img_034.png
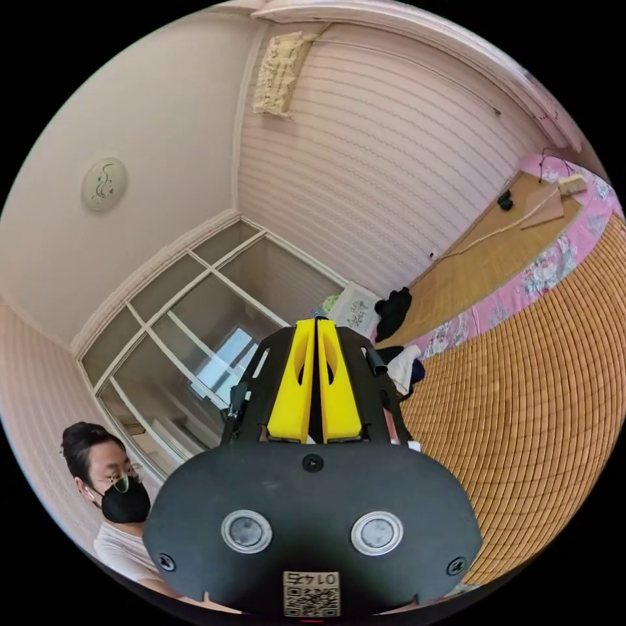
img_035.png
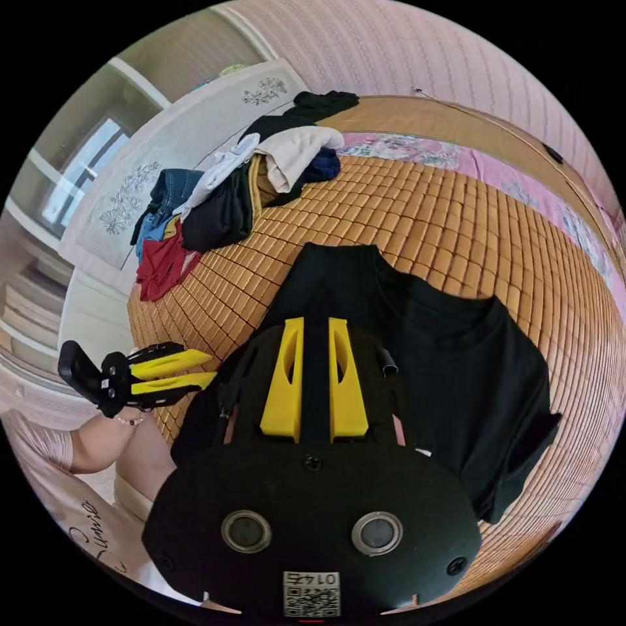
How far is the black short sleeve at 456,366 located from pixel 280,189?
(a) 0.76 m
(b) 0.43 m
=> (b) 0.43 m
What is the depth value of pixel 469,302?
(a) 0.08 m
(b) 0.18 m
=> (b) 0.18 m
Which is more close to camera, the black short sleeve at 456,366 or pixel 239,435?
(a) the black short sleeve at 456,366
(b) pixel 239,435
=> (b) pixel 239,435
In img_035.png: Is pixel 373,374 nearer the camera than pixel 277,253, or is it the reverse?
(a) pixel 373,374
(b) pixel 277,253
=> (a) pixel 373,374
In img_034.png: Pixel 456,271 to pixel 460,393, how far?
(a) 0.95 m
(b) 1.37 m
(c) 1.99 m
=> (a) 0.95 m
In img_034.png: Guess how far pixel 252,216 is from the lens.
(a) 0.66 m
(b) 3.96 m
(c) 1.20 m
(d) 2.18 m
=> (d) 2.18 m
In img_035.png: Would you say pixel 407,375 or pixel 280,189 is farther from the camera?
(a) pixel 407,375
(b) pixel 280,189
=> (b) pixel 280,189
